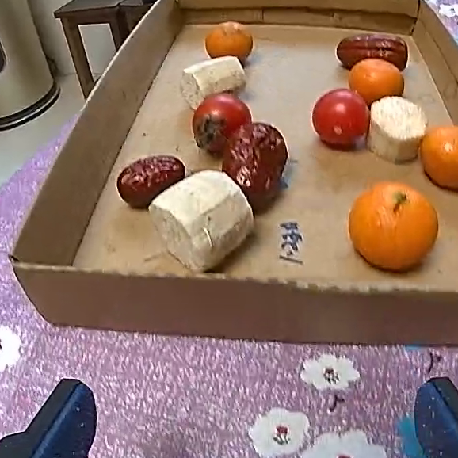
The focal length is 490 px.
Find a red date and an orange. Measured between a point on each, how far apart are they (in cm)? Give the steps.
Red date: pixel (152, 175), depth: about 21.6 cm
Orange: pixel (390, 218), depth: about 17.8 cm
Offset in the image plane: about 9.9 cm
Depth offset = 21.6 - 17.8 = 3.8 cm
Straight-line distance = sqrt(offset in the image plane^2 + depth offset^2) = sqrt(9.9^2 + 3.8^2) = 10.6 cm
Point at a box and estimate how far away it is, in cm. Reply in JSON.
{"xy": [73, 275], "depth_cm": 15.5}
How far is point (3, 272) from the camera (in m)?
0.210
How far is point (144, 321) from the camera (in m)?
0.175
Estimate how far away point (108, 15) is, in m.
1.335
